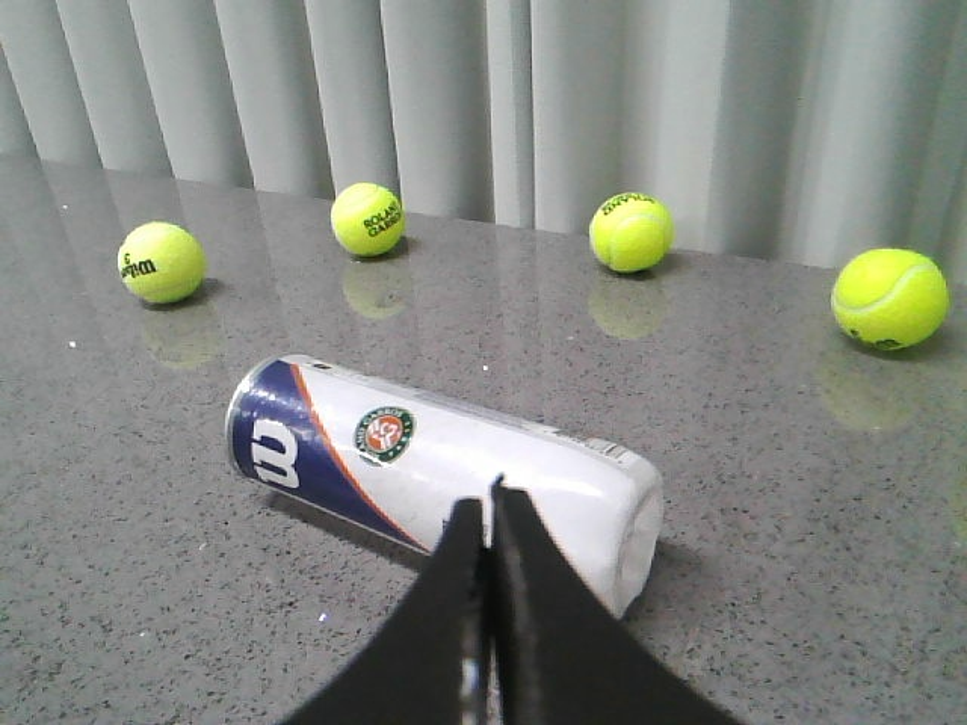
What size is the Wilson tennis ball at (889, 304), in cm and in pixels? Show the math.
Physical size ≈ 6.7 cm
Opposite edges: (889, 248), (889, 349)
Size in pixels = 349 - 248 = 101 px
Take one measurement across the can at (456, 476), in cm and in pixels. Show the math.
Physical size ≈ 21.1 cm
Opposite edges: (230, 401), (655, 542)
Size in pixels = √((655 - 230)² + (542 - 401)²) = 448 px
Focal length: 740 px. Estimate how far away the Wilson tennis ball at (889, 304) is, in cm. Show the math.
Distance from the camera = focal length × physical size / size in pixels = 740 × 6.7 / 101 = 49.1 cm
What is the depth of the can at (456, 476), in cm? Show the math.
Distance from the camera = focal length × physical size / size in pixels = 740 × 21.1 / 448 = 34.9 cm
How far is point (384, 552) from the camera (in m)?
0.366
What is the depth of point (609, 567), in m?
0.276
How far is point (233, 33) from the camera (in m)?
0.853
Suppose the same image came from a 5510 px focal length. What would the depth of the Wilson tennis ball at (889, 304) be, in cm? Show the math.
Distance from the camera = focal length × physical size / size in pixels = 5510 × 6.7 / 101 = 365.5 cm
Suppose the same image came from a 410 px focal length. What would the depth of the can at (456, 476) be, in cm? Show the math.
Distance from the camera = focal length × physical size / size in pixels = 410 × 21.1 / 448 = 19.3 cm
